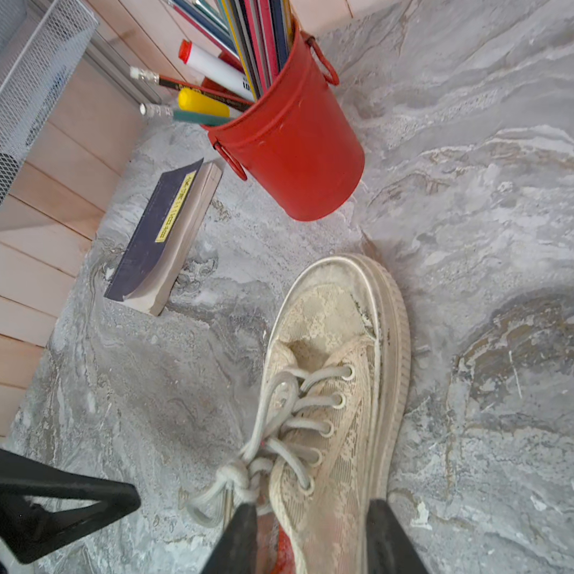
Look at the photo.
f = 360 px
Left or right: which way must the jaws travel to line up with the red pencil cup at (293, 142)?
Left.
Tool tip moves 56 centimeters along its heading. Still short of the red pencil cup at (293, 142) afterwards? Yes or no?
No.
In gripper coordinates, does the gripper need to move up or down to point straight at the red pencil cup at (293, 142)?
Up.
